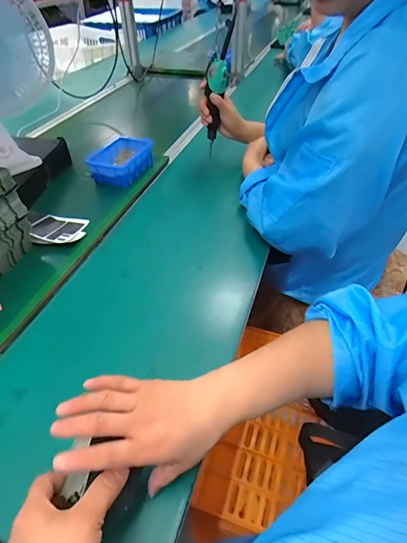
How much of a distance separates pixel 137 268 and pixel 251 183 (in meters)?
0.277

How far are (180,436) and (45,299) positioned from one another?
0.335 m

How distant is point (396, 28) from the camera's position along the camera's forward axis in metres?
0.437

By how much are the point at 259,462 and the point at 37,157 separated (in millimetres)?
747

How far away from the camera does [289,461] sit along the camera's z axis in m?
0.643

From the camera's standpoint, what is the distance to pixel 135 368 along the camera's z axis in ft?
1.713

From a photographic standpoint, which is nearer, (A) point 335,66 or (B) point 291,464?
(A) point 335,66

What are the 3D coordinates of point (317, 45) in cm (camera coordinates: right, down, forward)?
(20.9, -41.6, 63.9)

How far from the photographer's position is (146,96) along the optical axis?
4.683 ft

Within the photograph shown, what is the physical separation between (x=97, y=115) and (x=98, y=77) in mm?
308

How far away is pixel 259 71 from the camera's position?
1.288 meters

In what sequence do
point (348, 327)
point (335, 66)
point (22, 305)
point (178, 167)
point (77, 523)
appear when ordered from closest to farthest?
point (77, 523), point (348, 327), point (335, 66), point (22, 305), point (178, 167)

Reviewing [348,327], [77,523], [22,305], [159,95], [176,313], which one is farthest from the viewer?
[159,95]

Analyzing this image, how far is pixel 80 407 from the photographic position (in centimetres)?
32.0

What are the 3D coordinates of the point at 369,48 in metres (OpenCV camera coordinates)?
(0.211, -0.284, 0.443)

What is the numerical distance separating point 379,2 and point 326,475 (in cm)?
55.4

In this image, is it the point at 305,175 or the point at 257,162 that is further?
the point at 257,162

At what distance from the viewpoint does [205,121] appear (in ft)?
2.627

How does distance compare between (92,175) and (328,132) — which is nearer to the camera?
(328,132)

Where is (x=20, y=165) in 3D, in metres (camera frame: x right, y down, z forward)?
(-0.361, -0.208, 0.685)

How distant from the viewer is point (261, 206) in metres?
0.589

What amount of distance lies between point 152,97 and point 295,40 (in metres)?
0.615

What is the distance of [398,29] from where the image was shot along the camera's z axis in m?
0.438
